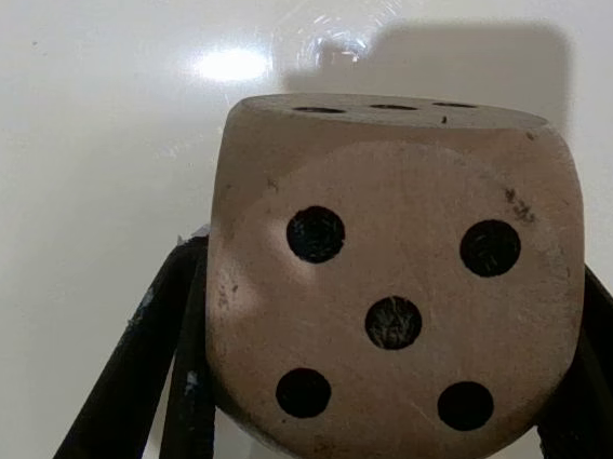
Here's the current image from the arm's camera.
For point column 494, row 51 versus point column 340, row 291, the deeper object is point column 494, row 51.
Point column 35, row 244 sits 18 cm from the camera.
The camera is separated from point column 71, row 311 by 18 cm.
